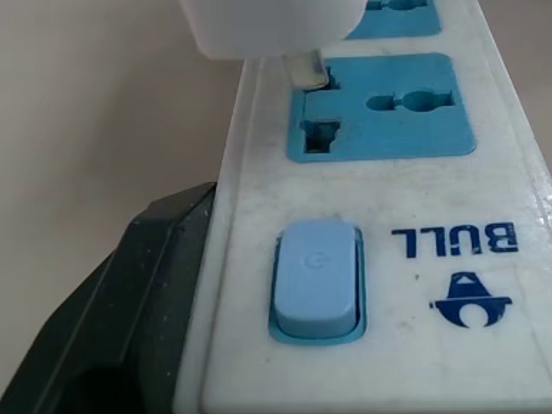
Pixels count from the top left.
The camera sees the power strip near 396,234 at a depth of 7.8cm.
Relative to the camera, the spot at 365,215 sits at a depth of 8.3cm.
From the lens, the spot at 551,271 is about 7.1cm away.
The straight-line distance between the power strip near 396,234 and the spot at 551,271 is 2.0cm.
The picture puts the spot at 239,249 at a depth of 8.3cm.
The camera depth at the spot at 238,348 is 7.2cm.
